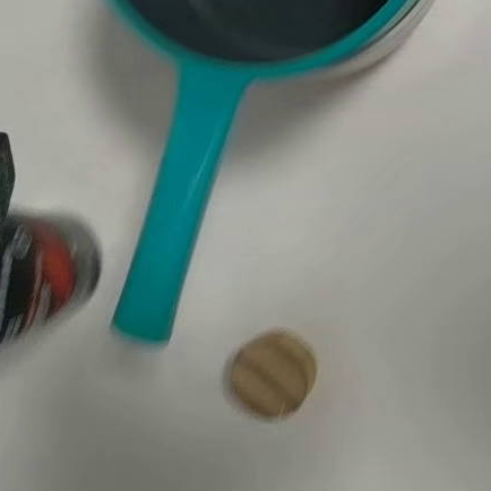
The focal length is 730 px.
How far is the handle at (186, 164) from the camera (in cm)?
22.7
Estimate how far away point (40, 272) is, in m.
0.297
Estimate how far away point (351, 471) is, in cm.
30.6
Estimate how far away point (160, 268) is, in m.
0.226
